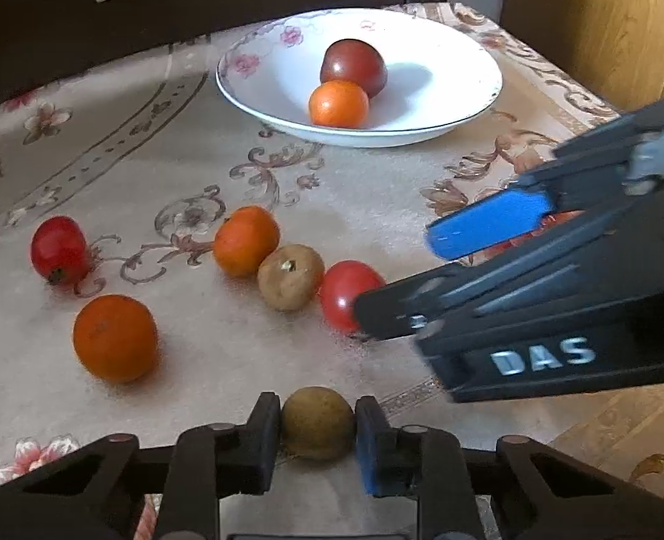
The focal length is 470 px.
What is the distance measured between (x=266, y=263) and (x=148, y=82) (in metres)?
0.225

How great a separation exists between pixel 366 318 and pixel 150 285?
0.350 feet

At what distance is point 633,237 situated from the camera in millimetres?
74

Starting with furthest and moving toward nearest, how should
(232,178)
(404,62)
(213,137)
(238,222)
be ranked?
(404,62)
(213,137)
(232,178)
(238,222)

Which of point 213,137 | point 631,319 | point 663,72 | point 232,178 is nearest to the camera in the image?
point 631,319

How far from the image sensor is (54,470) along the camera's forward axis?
7.4 cm

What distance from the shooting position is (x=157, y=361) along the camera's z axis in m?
0.183

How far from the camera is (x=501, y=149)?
276 mm

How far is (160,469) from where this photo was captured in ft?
0.295

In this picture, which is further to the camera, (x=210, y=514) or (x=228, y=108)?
(x=228, y=108)

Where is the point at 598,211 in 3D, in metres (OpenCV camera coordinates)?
(0.062, -0.014, 0.095)

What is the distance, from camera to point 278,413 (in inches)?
5.57

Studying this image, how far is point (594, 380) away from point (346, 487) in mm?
104

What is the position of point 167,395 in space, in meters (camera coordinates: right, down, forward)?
(-0.066, 0.050, 0.172)

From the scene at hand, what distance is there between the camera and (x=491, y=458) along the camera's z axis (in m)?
0.095

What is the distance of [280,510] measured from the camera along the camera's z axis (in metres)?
0.146

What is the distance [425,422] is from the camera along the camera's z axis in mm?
168

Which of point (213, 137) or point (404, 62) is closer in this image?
point (213, 137)

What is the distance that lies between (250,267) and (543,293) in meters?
0.138

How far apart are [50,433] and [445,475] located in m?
0.158

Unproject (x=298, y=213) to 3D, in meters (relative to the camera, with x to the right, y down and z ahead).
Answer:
(-0.017, -0.029, 0.239)

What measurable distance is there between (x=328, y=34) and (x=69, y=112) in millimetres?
212

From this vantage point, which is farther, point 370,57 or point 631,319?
point 370,57
